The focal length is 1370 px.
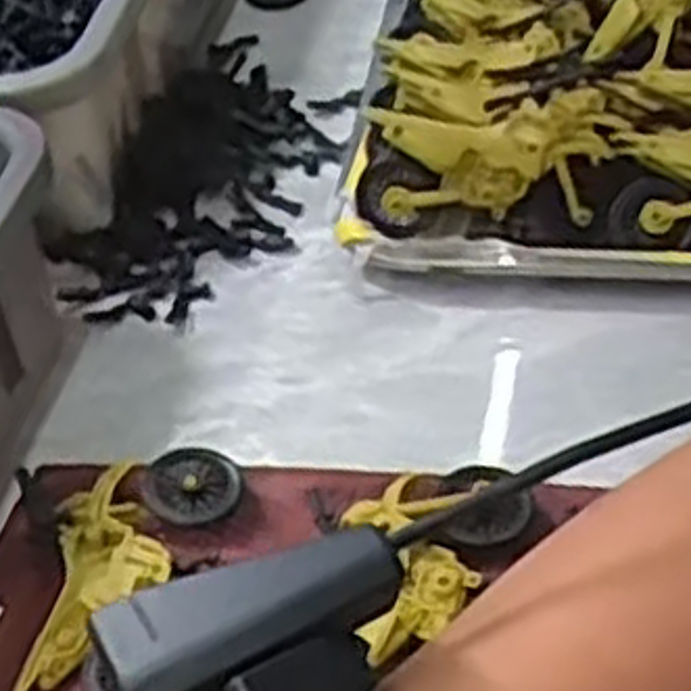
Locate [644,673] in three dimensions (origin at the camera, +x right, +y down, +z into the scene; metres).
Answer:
(0.072, 0.078, 0.319)

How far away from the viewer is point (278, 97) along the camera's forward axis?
0.722m

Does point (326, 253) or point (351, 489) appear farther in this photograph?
point (326, 253)

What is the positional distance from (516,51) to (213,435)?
26.3cm

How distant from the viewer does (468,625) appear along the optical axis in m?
0.337

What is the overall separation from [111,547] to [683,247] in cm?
28.1

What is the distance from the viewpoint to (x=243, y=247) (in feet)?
2.143

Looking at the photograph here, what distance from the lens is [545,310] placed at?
23.81 inches

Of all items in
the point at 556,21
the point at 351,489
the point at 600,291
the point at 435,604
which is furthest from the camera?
the point at 556,21

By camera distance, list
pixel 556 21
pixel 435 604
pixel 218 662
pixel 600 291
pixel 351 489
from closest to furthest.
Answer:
pixel 218 662, pixel 435 604, pixel 351 489, pixel 600 291, pixel 556 21

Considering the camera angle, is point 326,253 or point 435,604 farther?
point 326,253

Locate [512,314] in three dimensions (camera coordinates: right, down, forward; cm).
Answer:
(7.4, -1.4, 60.7)

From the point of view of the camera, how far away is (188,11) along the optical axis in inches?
30.98

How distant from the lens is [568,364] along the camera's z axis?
58.7 centimetres

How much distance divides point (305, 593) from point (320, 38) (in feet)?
1.821

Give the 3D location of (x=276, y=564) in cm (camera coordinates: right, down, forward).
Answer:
(-1.6, 5.0, 30.7)

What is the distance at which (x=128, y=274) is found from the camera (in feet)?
2.113

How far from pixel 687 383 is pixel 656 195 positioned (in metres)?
0.086

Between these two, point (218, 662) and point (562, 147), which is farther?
point (562, 147)

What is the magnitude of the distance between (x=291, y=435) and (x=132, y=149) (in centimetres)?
19.8

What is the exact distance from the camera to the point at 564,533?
35.2cm

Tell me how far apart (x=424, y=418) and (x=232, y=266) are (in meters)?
0.136

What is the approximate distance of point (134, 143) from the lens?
2.258 feet
